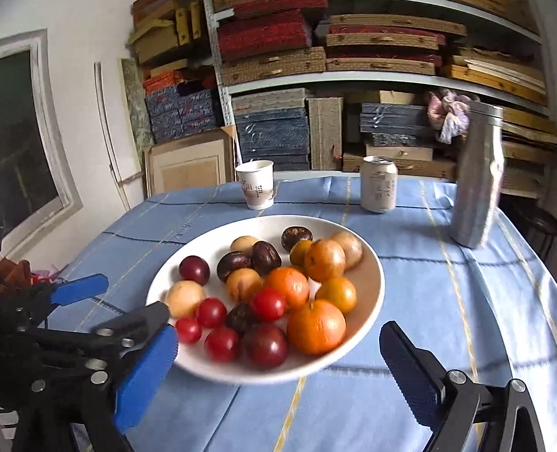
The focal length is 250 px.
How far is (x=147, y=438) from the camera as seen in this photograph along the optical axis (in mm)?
132

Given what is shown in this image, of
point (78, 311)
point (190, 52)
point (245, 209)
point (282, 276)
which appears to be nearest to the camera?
point (282, 276)

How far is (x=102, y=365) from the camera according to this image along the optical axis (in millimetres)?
70

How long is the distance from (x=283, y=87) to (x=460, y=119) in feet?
2.936

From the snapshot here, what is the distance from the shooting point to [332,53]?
1005 mm

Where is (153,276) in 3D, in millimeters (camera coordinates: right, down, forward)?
(-187, 71, 340)

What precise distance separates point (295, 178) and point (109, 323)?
1.327 metres

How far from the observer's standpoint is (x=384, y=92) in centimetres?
104.2

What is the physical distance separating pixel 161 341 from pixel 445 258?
33.9cm

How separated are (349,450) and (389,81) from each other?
1.398 metres

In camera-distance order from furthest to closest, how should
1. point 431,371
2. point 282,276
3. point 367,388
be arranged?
1. point 282,276
2. point 367,388
3. point 431,371

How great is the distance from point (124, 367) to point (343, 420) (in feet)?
0.529

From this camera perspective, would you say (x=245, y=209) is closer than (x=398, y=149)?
Yes

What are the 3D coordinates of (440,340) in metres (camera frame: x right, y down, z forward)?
(0.155, 0.104, 0.185)

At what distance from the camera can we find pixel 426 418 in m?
0.055

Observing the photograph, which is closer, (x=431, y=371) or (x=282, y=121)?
(x=431, y=371)

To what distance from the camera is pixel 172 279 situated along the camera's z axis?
0.945 feet

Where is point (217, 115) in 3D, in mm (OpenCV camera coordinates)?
(-355, -659, 1353)

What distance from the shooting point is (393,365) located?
3.46 inches

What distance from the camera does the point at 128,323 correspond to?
4.40 inches

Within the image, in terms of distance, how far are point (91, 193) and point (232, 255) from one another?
1358mm

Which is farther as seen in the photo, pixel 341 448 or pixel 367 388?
pixel 367 388

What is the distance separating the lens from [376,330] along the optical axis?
21.3cm
